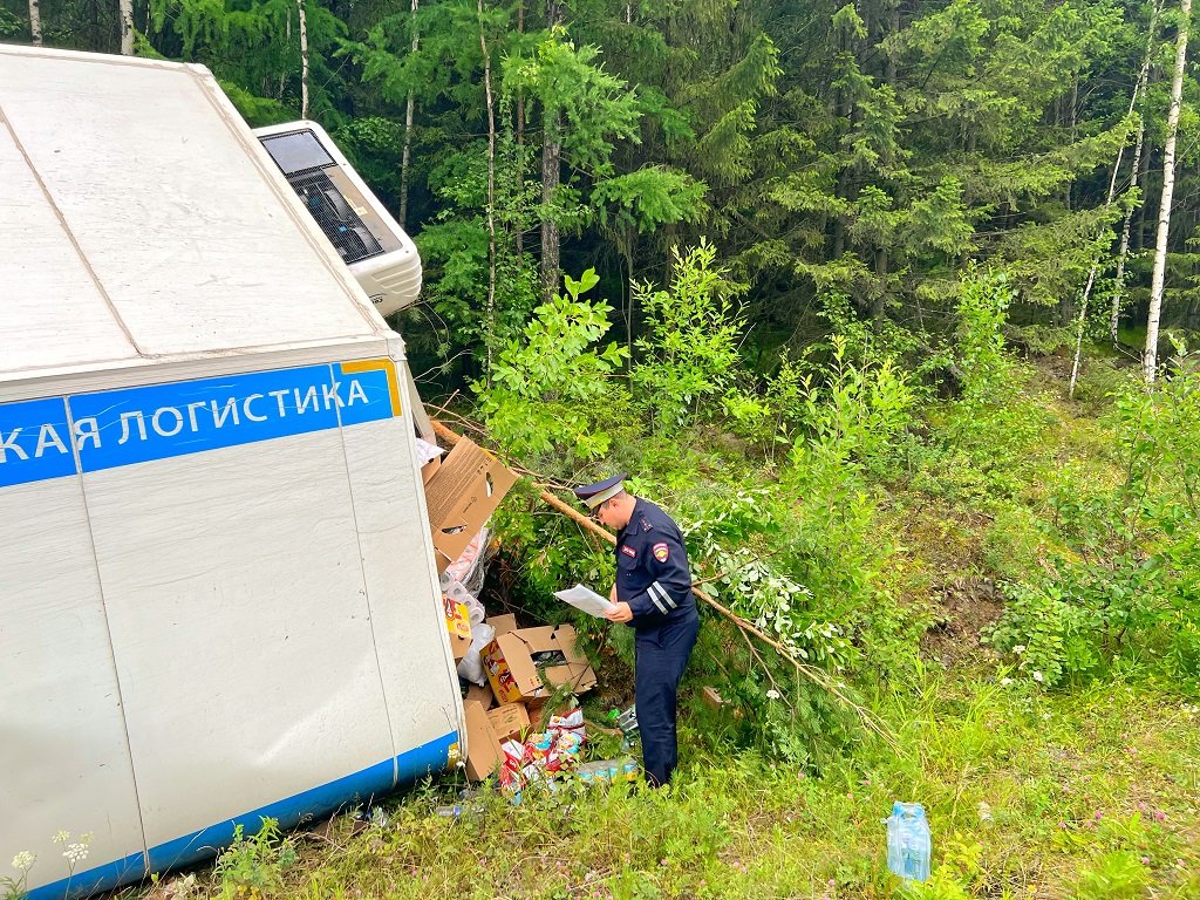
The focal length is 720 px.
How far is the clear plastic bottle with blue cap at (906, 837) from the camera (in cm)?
301.8
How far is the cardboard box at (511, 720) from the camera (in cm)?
425.8
